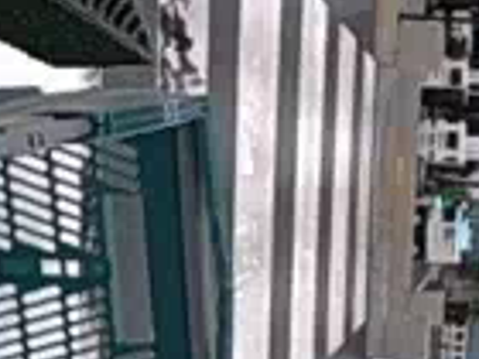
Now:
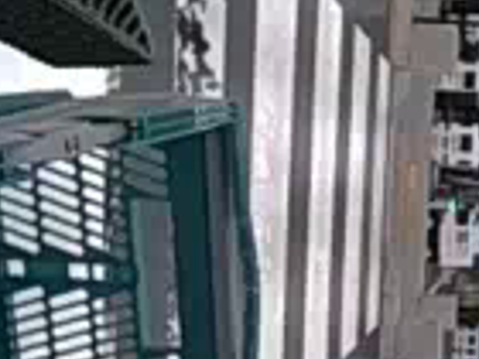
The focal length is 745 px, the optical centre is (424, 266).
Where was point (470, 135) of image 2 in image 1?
[456, 131]
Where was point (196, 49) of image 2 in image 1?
[179, 46]
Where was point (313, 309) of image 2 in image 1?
[299, 307]
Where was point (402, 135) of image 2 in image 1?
[388, 131]
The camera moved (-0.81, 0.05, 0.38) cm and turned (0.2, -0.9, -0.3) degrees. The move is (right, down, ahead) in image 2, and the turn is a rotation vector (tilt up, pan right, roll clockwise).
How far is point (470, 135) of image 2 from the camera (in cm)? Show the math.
Match in image 1: (456, 131)
Lens distortion: small
Corrected for the turn = (456, 131) rotated by (-0.2, 0.9, 0.3) degrees = (468, 134)
Shift in x = 468 − 470 = -2 px, too small to triangulate
Estimated depth ≈ 913.2 cm
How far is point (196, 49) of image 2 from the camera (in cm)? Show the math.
Match in image 1: (179, 46)
Lens distortion: small
Corrected for the turn = (179, 46) rotated by (-0.2, 0.9, 0.3) degrees = (193, 49)
Shift in x = 193 − 196 = -3 px, too small to triangulate
Estimated depth ≈ 245.2 cm
